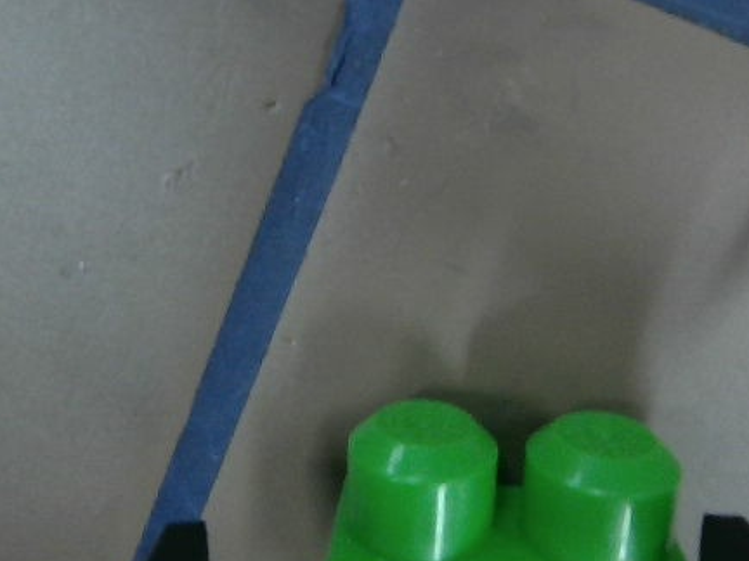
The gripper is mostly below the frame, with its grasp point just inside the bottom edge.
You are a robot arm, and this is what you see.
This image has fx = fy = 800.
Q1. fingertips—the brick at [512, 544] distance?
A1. 2.3 cm

